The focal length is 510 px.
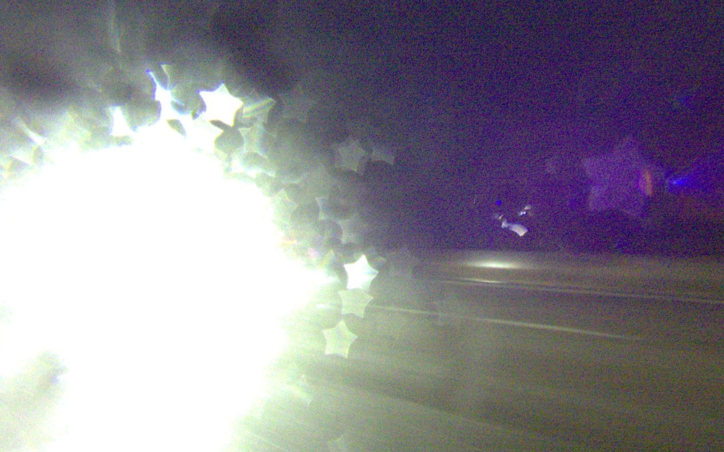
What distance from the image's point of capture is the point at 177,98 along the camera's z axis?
1345 millimetres

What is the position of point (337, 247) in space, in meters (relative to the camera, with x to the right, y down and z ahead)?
(-0.79, 0.70, 16.80)

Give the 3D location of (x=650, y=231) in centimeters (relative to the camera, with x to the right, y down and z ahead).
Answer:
(611, 12, 1061)

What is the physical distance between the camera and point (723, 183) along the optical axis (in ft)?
103

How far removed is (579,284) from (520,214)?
32.0 m

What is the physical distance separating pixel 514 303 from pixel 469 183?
1480 inches

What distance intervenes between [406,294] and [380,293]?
24.2 inches

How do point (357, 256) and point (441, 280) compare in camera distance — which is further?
point (357, 256)

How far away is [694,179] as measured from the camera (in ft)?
105

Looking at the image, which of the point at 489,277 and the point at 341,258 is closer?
the point at 489,277

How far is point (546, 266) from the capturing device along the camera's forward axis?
12.0 meters

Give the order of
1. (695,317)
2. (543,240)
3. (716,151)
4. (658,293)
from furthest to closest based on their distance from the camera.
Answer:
(716,151), (543,240), (658,293), (695,317)

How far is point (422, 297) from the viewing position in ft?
33.4

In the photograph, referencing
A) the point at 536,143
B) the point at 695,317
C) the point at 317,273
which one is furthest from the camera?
the point at 536,143

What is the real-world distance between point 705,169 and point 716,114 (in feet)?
12.3

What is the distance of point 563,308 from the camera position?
28.0ft

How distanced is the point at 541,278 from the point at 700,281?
3.21 metres

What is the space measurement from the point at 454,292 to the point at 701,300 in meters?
4.53

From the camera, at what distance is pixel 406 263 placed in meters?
14.9

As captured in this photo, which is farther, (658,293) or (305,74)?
(658,293)

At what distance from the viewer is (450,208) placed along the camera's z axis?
45812 mm

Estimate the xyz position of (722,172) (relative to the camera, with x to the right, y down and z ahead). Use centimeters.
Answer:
(2257, -329, 3122)

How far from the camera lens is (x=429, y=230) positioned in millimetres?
47755
